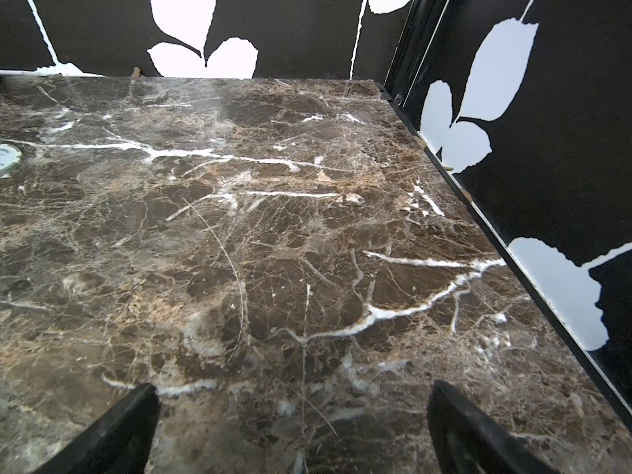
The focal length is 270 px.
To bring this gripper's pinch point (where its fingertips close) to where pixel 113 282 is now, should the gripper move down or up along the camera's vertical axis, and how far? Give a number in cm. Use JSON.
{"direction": "up", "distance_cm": 2.5}

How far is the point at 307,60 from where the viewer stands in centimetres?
37.1

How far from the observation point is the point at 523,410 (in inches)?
6.47

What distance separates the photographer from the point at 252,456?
12.2 cm

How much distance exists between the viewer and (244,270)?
0.578 feet

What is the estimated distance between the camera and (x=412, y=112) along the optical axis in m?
0.410

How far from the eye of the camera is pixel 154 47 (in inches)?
12.24

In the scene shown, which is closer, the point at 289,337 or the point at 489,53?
the point at 289,337

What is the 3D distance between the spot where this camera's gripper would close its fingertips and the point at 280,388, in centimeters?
5.4

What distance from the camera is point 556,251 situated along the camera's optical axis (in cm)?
26.7

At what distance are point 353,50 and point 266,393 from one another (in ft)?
1.333

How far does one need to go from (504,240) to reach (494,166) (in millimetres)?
76

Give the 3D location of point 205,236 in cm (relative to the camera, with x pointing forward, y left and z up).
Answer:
(18.6, 8.1, 0.1)

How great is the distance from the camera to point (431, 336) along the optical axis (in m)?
0.178

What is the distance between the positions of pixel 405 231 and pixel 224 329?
0.158 m

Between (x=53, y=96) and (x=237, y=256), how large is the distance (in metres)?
0.266

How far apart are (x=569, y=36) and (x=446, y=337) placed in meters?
0.258

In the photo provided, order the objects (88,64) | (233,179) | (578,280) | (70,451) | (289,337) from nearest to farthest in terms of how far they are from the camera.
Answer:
(70,451) → (289,337) → (233,179) → (578,280) → (88,64)

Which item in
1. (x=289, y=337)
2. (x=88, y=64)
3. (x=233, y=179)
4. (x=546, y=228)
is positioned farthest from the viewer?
(x=88, y=64)

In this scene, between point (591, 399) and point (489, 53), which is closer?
point (591, 399)

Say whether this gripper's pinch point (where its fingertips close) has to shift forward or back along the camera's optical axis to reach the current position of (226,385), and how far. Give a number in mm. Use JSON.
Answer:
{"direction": "forward", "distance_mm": 42}

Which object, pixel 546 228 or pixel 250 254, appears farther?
pixel 546 228

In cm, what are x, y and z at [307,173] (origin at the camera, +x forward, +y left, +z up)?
(24.6, 1.0, 5.4)

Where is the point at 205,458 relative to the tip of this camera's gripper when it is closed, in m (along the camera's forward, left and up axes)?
(0.023, 0.042, -0.044)

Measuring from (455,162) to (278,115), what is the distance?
0.229m

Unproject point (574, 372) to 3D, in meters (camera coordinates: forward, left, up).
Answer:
(0.184, -0.160, -0.080)

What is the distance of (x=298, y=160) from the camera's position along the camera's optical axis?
256 millimetres
